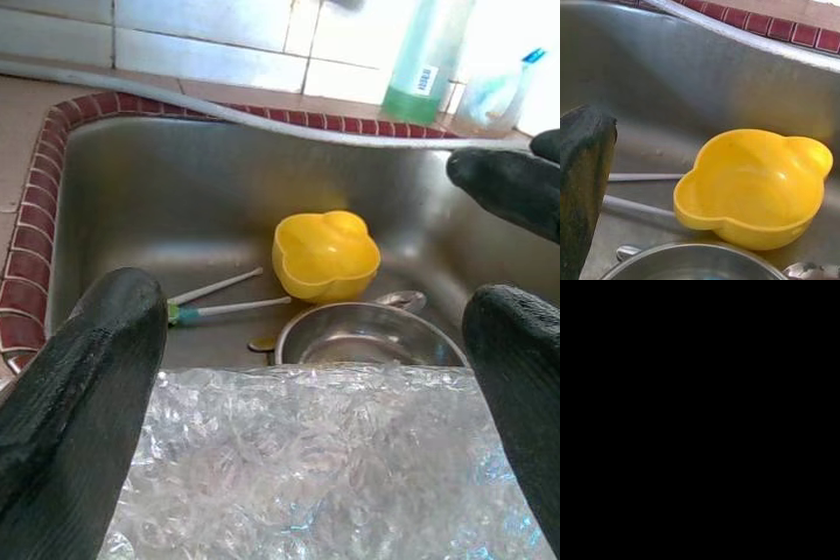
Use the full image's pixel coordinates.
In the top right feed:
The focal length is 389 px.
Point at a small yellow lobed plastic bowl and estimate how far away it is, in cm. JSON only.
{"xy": [752, 187], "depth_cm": 34.1}
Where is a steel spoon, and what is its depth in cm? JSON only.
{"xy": [827, 279], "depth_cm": 29.4}
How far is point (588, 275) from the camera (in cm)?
29.7
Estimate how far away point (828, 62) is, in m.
0.285
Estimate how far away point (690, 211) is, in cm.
29.6
